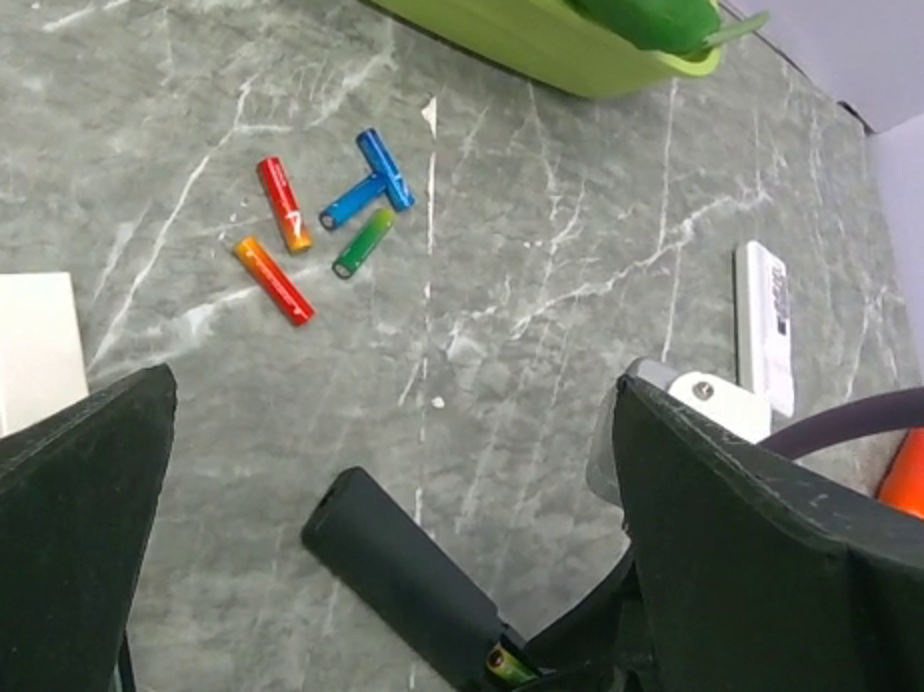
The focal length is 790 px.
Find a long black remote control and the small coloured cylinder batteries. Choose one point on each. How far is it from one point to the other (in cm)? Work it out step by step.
Long black remote control: pixel (409, 575), depth: about 31.4 cm
Small coloured cylinder batteries: pixel (283, 205), depth: about 34.2 cm
Difference across the image: about 16.2 cm
Depth difference = 34.2 - 31.4 = 2.8 cm
Distance = sqrt(difference across the image^2 + depth difference^2) = sqrt(16.2^2 + 2.8^2) = 16.4 cm
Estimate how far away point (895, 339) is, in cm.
73.8
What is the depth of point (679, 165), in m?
0.582
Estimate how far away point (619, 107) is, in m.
0.555
